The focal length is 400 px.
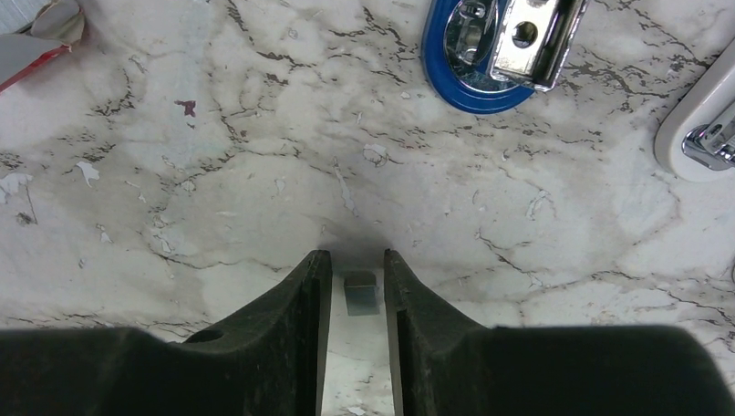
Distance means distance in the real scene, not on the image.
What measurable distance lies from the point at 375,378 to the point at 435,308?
112mm

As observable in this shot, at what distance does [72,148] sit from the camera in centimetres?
13.5

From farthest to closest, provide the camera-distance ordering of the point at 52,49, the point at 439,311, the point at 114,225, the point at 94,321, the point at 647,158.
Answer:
the point at 94,321 > the point at 114,225 > the point at 647,158 > the point at 52,49 > the point at 439,311

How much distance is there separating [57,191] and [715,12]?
0.713 ft

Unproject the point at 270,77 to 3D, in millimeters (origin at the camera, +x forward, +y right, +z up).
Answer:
(121, -30, 40)

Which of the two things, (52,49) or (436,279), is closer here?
(52,49)

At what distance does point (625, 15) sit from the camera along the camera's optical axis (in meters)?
0.11

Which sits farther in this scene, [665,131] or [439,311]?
[665,131]

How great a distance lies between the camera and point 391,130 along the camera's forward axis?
0.418 ft

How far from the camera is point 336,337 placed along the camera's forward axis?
0.17 meters

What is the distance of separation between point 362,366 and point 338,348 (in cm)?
1.5

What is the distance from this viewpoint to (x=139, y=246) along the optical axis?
0.504ft

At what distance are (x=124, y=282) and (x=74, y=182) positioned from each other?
45 millimetres

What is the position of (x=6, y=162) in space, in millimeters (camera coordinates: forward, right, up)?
(139, -127, 16)

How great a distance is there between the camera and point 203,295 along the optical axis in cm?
16.4

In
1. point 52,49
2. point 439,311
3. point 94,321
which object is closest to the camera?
point 439,311

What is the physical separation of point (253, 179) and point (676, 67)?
13.6cm

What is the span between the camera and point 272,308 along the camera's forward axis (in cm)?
8.8

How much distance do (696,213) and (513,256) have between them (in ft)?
0.21

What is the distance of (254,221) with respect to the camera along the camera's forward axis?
14.6cm

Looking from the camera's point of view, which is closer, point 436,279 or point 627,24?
point 627,24

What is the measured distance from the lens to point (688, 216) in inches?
5.41

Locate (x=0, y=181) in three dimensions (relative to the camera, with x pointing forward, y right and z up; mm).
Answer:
(142, -132, 10)
